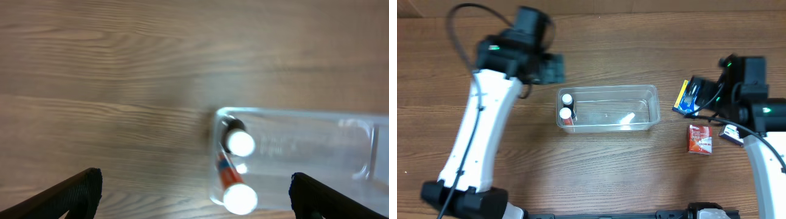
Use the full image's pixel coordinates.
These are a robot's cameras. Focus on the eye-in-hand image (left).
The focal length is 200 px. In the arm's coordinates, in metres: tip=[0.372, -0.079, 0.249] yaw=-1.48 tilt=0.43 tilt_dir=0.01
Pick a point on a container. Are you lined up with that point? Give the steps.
Container: at (292, 113)
Going straight down, the gripper lands at: (189, 125)
Error right in the image ≈ 0.185 m
Error up in the image ≈ 0.023 m
Image right, in the arm's axes = (cos(yaw), sin(yaw)) = (cos(-1.48), sin(-1.48)) = (0.091, -0.996)
Image up, in the arm's axes = (-sin(yaw), cos(yaw)) = (0.996, 0.091)
Move = error right × image right + error up × image up = 0.185 × (0.091, -0.996) + 0.023 × (0.996, 0.091) = (0.040, -0.182) m
New position = tip + move = (0.372, -0.079) + (0.040, -0.182) = (0.412, -0.261) m
Distance to move = √(0.040² + (-0.182)²) = 0.186 m
Lined up (within 0.02 m)? 0.186 ≥ 0.02, so no
